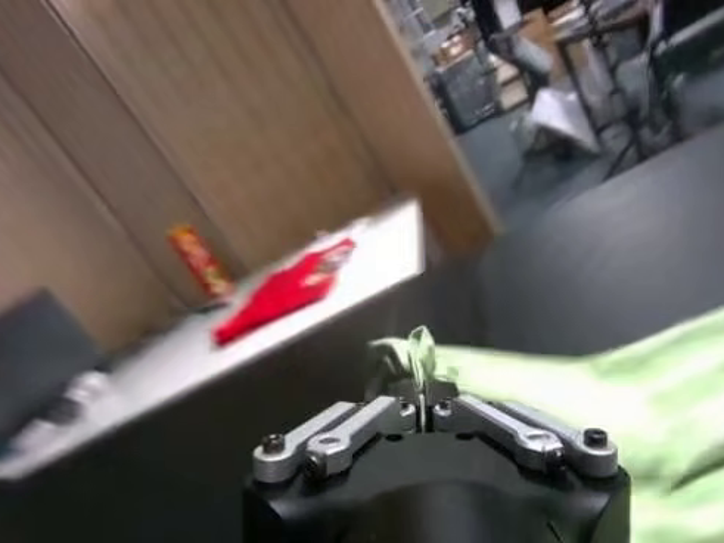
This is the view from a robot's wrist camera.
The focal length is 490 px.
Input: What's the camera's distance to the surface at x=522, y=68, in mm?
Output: The camera is 3649 mm from the surface at x=522, y=68.
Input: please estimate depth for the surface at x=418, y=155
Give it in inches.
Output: It's about 44.5 in away.
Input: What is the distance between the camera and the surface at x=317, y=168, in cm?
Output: The depth is 143.1 cm.
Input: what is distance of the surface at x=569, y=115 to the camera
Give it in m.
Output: 3.082 m or so.
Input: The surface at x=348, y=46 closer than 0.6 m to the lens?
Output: No.
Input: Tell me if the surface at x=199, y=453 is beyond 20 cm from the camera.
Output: Yes.
